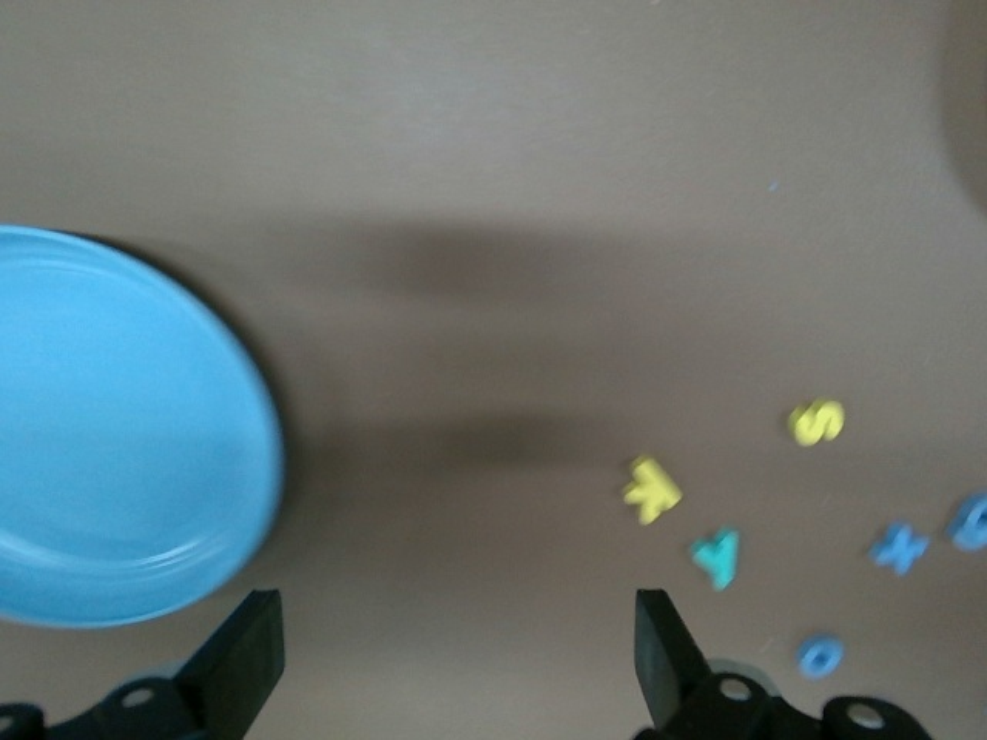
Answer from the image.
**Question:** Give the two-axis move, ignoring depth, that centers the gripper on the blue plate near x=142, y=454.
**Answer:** 164 mm to the left / 13 mm up.

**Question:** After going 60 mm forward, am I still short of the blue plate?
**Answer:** Yes.

